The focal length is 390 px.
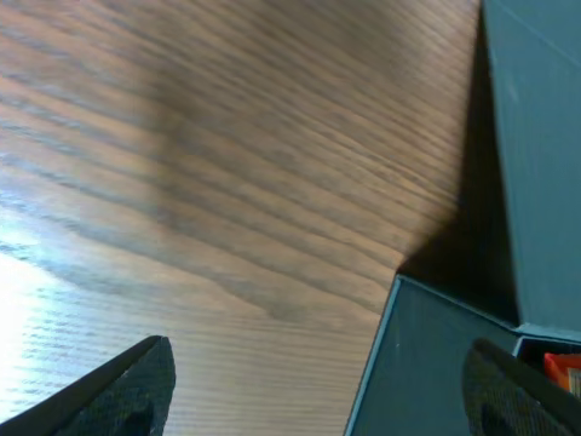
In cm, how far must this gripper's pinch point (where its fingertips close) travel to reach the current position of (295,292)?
10.8

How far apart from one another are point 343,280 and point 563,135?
152mm

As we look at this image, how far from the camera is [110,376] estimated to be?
7.4cm

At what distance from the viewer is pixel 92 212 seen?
0.527 feet

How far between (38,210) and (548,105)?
0.851ft

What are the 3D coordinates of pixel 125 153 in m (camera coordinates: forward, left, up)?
(0.161, 0.066, 0.026)

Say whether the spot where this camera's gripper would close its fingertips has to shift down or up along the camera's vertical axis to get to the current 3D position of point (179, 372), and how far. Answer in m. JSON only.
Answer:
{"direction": "down", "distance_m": 0.039}

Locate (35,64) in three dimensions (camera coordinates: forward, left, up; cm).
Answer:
(14.5, 9.1, 5.5)

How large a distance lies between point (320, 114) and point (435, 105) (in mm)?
72

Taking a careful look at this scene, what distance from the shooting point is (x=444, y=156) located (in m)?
0.224

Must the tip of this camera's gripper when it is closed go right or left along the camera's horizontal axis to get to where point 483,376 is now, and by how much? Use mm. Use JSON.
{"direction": "right", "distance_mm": 36}

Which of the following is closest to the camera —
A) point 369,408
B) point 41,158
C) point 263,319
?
point 41,158

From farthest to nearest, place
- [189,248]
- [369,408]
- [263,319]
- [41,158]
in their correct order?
[369,408]
[263,319]
[189,248]
[41,158]

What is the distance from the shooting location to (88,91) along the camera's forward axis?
0.153 meters

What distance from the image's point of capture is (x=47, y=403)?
0.065 meters

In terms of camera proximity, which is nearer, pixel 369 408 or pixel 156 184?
pixel 156 184

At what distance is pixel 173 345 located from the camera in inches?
7.22

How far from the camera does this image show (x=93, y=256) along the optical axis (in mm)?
164

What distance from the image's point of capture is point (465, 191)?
235 mm

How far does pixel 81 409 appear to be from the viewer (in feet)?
0.210

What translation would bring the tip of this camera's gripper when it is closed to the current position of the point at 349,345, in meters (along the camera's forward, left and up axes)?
(0.128, -0.029, -0.039)

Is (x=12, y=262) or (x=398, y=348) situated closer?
(x=12, y=262)

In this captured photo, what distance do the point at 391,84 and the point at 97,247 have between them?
0.520 ft

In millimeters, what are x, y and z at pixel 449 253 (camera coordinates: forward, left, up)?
(240, -100, -22)

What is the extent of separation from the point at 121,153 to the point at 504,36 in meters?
0.213

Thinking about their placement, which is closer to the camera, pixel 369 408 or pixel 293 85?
pixel 293 85

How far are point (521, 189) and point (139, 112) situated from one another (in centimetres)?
17.2
